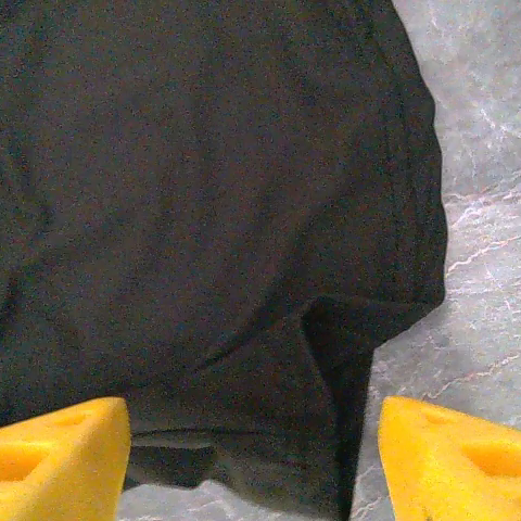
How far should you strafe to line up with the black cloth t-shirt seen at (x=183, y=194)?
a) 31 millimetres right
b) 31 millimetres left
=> b
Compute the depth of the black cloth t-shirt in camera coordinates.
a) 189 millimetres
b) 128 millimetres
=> a
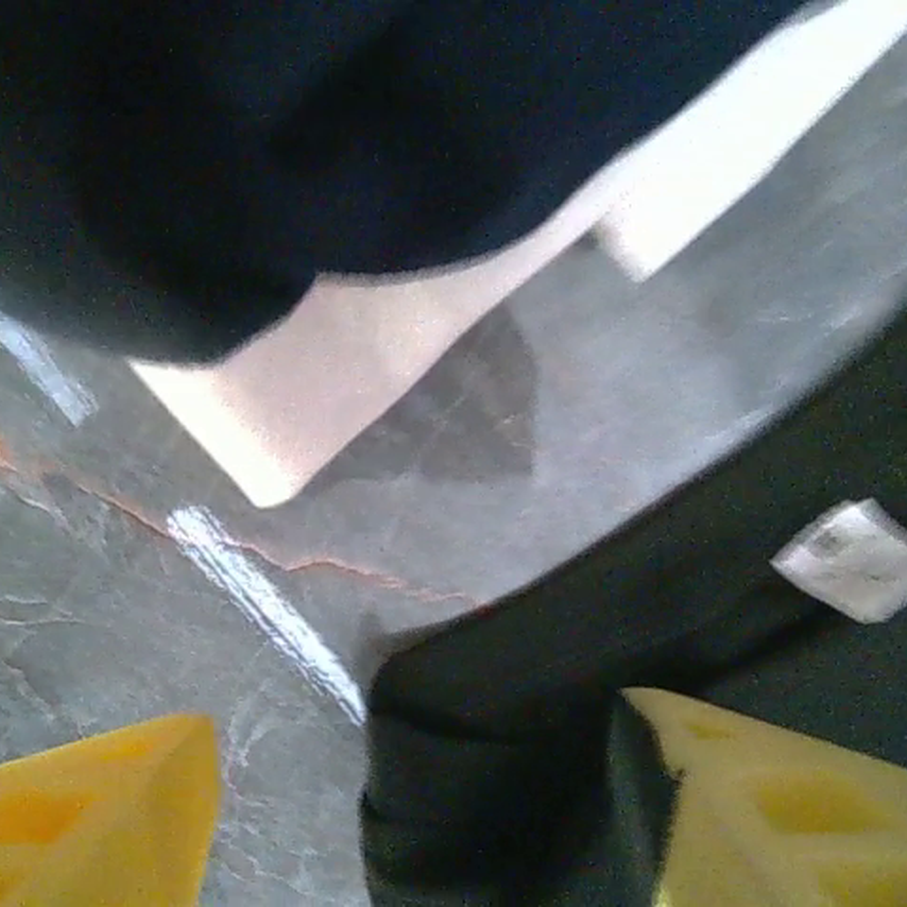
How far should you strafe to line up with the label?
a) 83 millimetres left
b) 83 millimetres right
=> b
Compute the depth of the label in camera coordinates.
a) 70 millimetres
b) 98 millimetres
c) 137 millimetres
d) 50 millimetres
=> c
